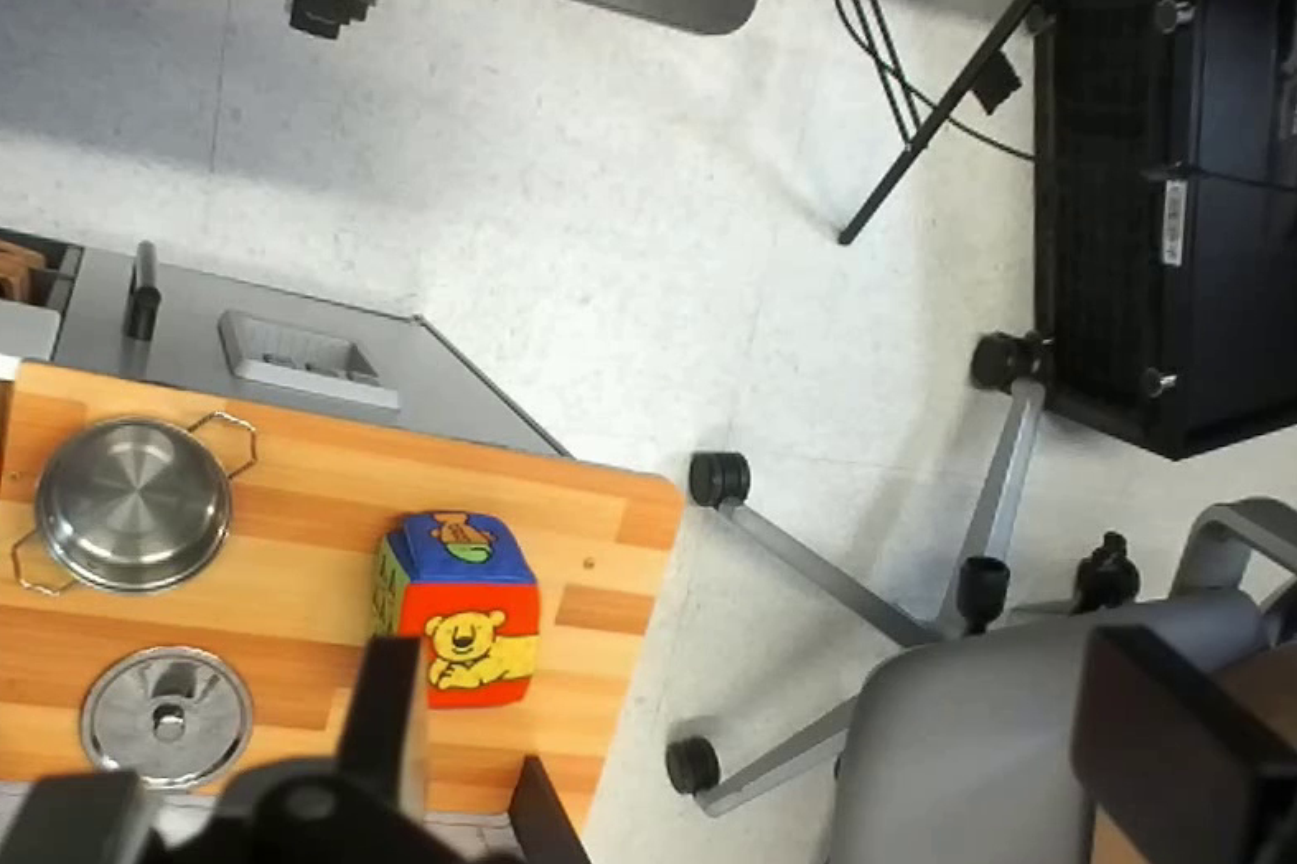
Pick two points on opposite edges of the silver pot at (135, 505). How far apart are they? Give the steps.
Real size: about 9.1 cm
Opposite edges: (132, 417), (136, 592)
Size in the image = sqrt((136 - 132)^2 + (592 - 417)^2) = 175 px
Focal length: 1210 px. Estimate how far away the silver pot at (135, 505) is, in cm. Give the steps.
Distance from the camera = focal length * real size / size in the image = 1210 * 9.1 / 175 = 62.9 cm
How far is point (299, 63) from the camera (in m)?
1.204
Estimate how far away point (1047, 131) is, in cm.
156.9
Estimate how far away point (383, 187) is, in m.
1.276
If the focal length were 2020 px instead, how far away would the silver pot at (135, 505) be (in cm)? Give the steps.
Distance from the camera = focal length * real size / size in the image = 2020 * 9.1 / 175 = 105.0 cm
